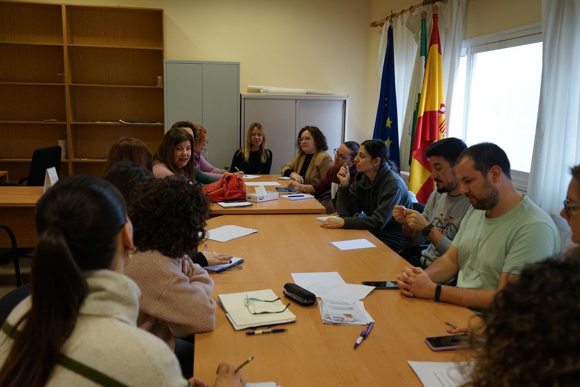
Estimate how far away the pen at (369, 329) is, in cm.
164.6
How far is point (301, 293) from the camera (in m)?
1.867
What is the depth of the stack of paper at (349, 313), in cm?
176.5
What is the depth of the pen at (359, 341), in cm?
156.6
